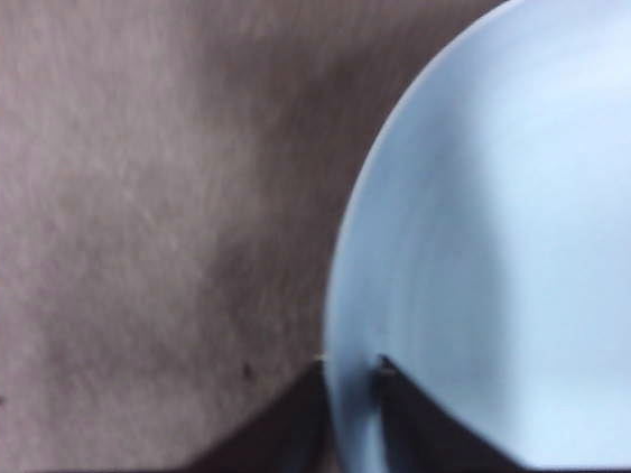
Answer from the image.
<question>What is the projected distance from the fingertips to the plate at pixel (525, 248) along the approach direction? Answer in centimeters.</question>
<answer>2.7 cm</answer>
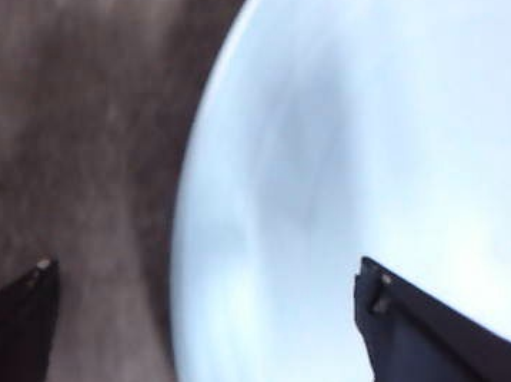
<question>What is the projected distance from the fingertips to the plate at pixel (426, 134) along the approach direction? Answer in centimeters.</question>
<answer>3.8 cm</answer>
